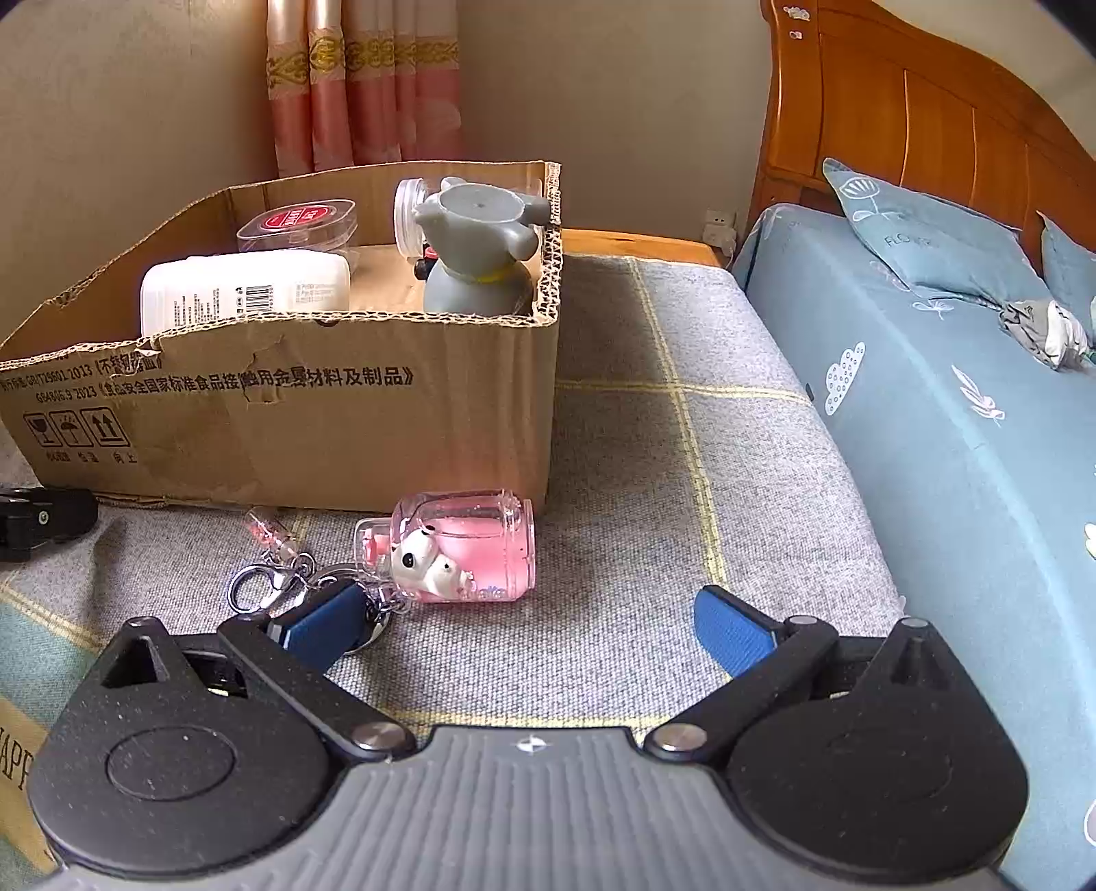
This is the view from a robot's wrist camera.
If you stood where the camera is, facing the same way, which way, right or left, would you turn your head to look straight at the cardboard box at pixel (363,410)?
Left
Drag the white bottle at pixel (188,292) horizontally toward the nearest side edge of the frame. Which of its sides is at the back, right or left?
Right
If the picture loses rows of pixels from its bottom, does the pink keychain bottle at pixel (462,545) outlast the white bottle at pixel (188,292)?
No
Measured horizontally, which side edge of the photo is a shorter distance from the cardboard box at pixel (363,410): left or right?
Left
